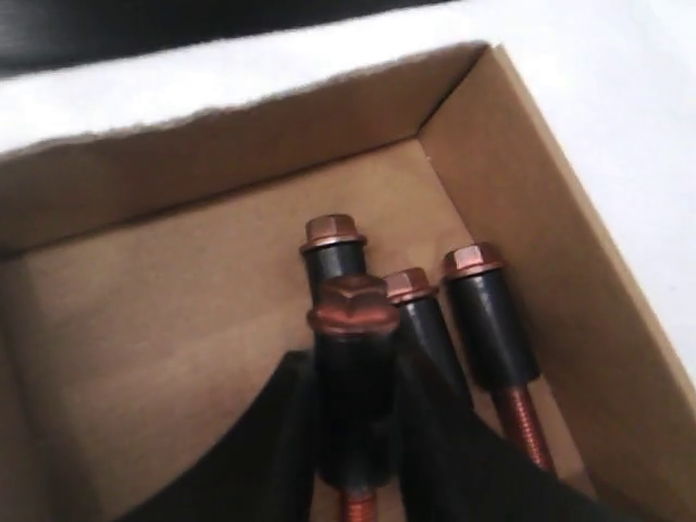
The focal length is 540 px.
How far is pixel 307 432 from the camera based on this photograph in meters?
0.096

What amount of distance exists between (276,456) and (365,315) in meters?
0.036

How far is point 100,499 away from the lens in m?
0.131

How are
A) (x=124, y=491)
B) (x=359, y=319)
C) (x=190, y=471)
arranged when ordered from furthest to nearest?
(x=124, y=491), (x=359, y=319), (x=190, y=471)

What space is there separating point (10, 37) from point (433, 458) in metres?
0.167

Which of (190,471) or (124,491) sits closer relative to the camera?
(190,471)

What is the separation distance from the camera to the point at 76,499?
0.425 ft

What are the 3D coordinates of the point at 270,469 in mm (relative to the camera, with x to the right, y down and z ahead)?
(-11, 31, 72)

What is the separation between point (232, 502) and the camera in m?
0.064

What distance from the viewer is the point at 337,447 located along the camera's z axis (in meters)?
0.107

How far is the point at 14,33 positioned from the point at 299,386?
0.466 ft

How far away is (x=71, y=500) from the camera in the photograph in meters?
0.129

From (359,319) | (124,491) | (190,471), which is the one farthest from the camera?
(124,491)

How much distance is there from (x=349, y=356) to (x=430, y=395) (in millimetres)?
18

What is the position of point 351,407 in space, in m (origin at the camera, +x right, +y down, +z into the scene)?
(0.001, 0.033, 0.106)

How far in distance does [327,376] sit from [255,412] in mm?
22

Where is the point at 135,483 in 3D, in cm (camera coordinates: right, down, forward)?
(-5.2, 6.0, 13.3)

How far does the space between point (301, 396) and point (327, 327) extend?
1.6 centimetres

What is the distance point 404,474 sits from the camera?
0.341 ft

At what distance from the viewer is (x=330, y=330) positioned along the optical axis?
10.5 centimetres

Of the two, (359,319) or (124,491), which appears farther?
(124,491)

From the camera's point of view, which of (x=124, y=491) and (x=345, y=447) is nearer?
(x=345, y=447)

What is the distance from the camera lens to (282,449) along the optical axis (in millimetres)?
77
